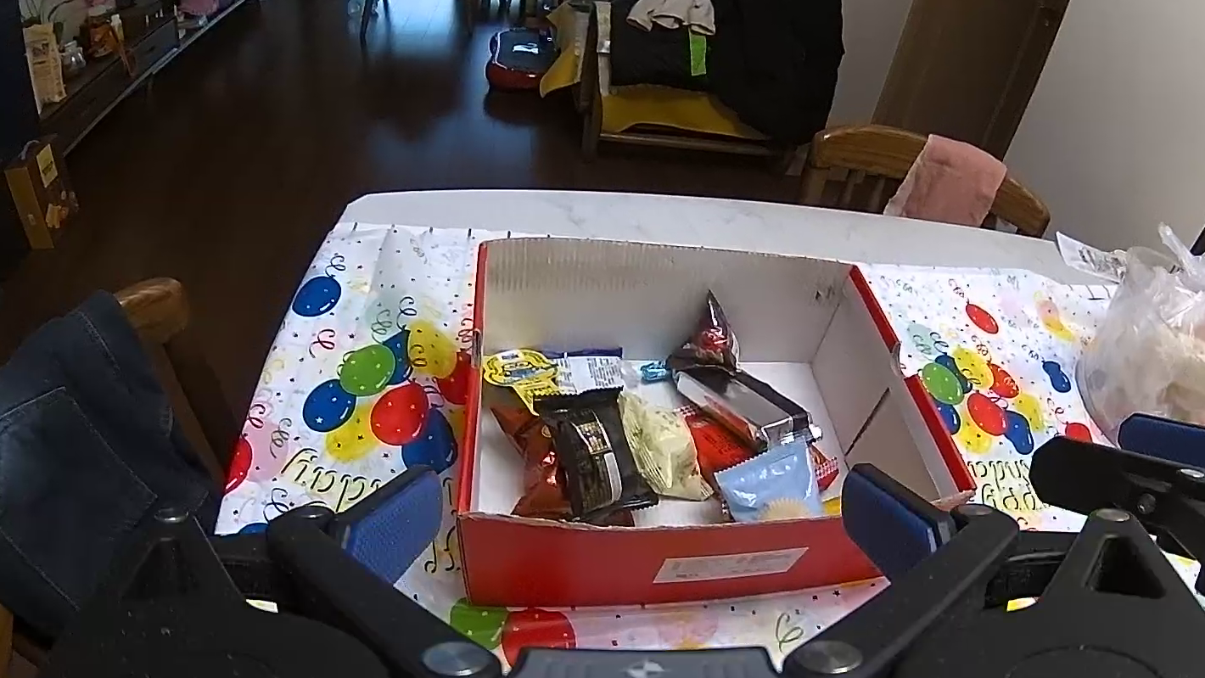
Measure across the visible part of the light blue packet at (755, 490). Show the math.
Physical size ≈ 6.1 cm
Edges: (723, 500), (816, 473)
Size in pixels = √((816 - 723)² + (500 - 473)²) = 97 px
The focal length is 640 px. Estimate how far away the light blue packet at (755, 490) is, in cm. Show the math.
Distance = focal length × physical size / size in pixels = 640 × 6.1 / 97 = 40.2 cm
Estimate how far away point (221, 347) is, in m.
1.316
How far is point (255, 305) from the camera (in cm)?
144.4
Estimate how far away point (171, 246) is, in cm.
153.6
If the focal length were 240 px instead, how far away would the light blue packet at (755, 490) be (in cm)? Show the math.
Distance = focal length × physical size / size in pixels = 240 × 6.1 / 97 = 15.1 cm
